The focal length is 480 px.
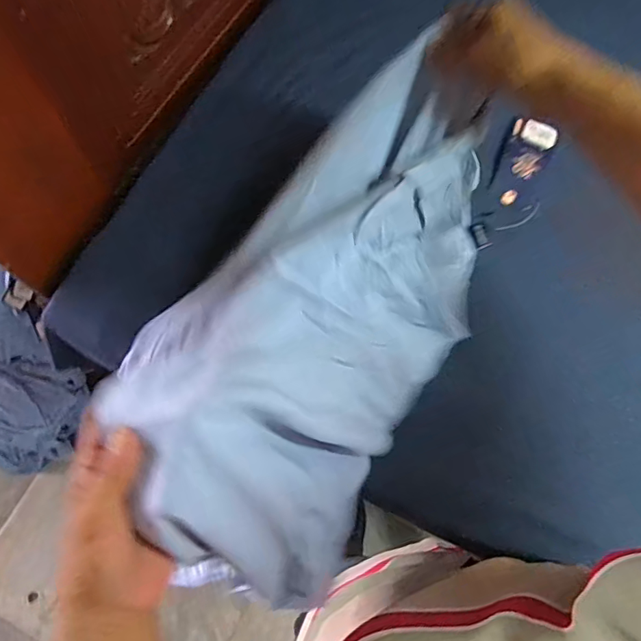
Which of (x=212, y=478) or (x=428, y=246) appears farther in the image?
(x=428, y=246)

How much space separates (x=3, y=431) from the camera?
94.1 cm

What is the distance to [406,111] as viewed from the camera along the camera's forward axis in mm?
381

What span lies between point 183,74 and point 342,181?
10.62 inches

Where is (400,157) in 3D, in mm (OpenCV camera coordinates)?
(65, -132, 389)

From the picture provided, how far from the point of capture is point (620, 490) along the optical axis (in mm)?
431

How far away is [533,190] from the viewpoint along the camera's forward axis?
0.520m

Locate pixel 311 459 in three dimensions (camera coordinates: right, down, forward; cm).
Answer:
(-0.6, 9.9, 33.8)

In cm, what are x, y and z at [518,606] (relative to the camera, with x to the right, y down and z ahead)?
(12.5, 18.1, 30.2)

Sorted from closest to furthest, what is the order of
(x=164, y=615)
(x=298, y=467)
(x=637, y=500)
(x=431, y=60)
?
1. (x=298, y=467)
2. (x=431, y=60)
3. (x=637, y=500)
4. (x=164, y=615)

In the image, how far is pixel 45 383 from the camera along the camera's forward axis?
0.964m

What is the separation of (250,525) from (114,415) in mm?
106

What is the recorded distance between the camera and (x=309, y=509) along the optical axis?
0.329 metres

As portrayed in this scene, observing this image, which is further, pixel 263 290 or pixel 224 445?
pixel 263 290

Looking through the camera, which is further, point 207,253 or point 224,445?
point 207,253

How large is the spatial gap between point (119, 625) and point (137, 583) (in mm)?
27

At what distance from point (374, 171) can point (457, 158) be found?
65mm

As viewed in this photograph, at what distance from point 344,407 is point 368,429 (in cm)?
3.7

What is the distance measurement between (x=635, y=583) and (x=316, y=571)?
0.617 feet

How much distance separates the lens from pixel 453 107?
0.369m

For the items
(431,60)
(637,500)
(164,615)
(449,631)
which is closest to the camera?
(449,631)

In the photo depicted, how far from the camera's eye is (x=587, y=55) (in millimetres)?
301

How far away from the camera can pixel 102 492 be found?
247 mm
